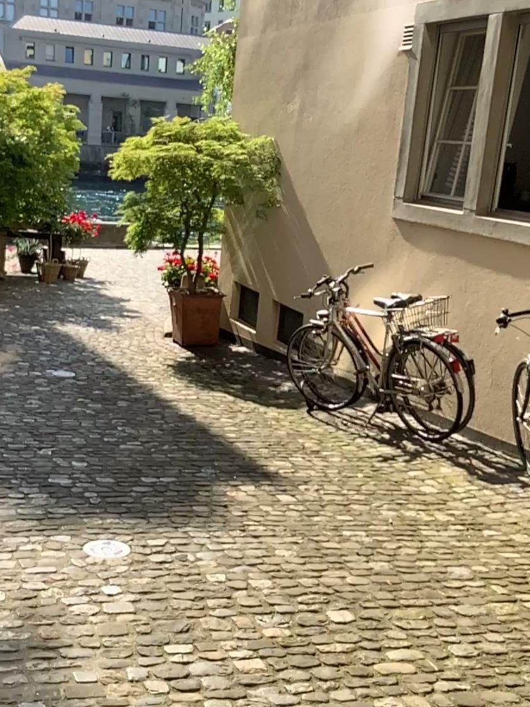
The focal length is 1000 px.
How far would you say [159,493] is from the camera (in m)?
4.89

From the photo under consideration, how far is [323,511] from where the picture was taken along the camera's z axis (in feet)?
15.6

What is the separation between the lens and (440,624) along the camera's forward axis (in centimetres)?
357

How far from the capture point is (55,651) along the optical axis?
305 centimetres

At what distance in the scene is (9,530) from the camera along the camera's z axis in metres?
4.10

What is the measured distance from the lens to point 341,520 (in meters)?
4.62

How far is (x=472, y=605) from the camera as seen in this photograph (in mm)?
3765

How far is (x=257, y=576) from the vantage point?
152 inches
